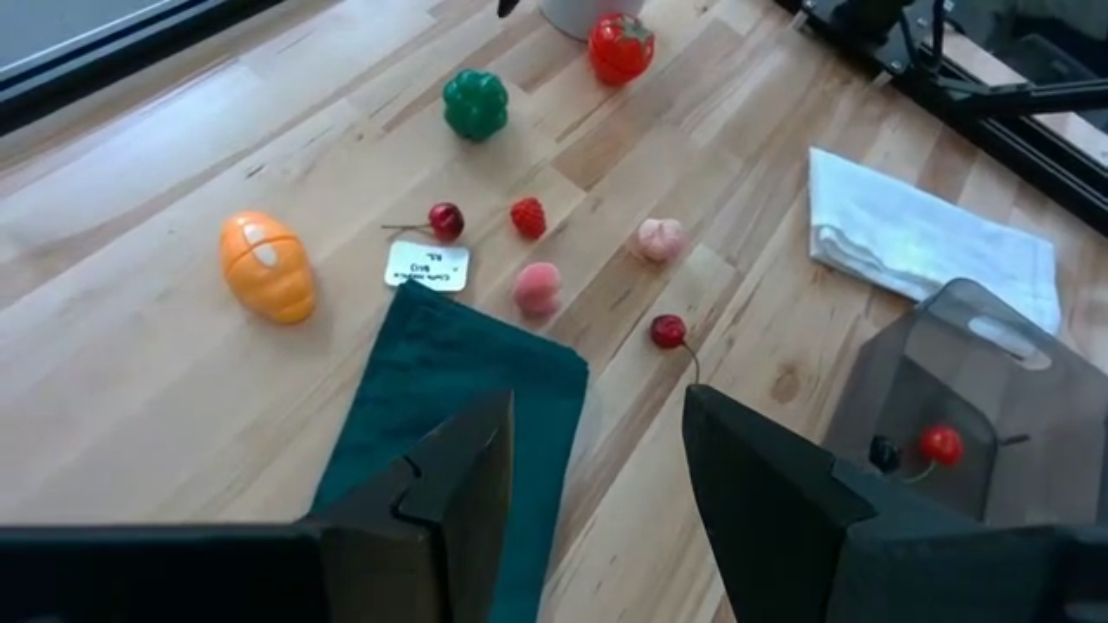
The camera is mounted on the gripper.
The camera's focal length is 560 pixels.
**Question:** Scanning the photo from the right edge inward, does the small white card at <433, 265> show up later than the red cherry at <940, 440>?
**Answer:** Yes

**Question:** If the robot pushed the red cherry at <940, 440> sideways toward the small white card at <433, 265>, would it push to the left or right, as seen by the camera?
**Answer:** Left

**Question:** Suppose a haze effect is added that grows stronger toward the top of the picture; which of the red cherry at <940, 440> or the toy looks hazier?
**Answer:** The toy

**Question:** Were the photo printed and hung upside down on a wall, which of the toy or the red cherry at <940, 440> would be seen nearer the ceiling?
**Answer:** The red cherry

